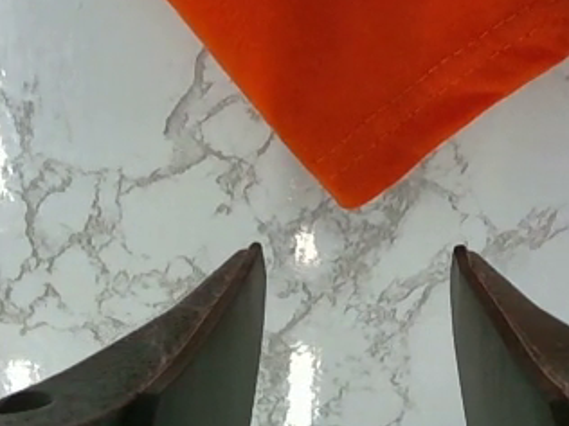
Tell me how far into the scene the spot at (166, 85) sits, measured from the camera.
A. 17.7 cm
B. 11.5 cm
A
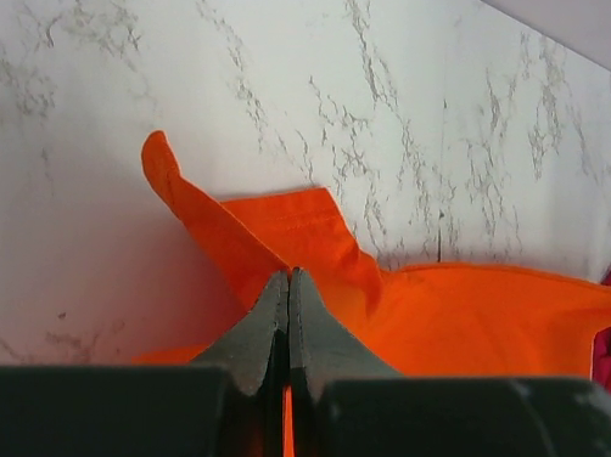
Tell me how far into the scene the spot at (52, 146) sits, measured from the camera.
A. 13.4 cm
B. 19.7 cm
B
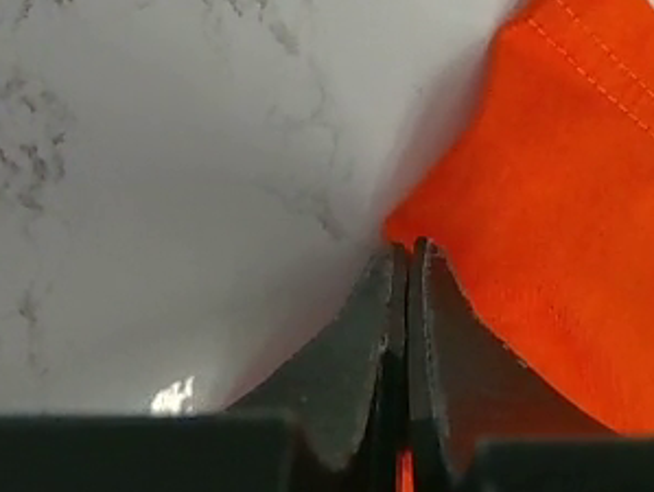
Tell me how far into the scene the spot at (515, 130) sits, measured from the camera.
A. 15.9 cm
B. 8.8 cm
A
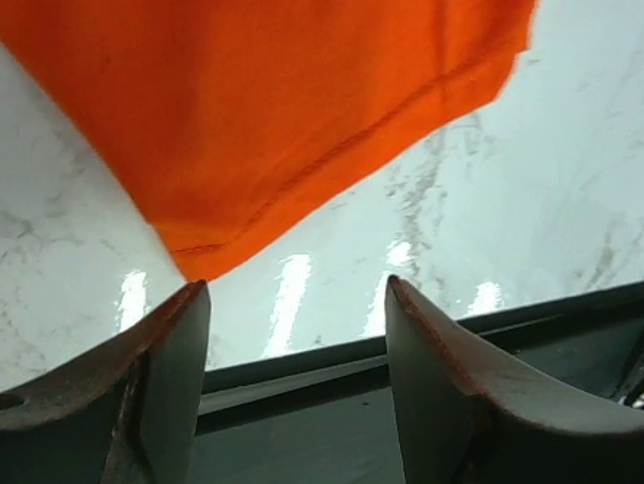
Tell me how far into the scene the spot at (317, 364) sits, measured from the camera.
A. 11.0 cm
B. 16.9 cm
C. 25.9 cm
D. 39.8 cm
C
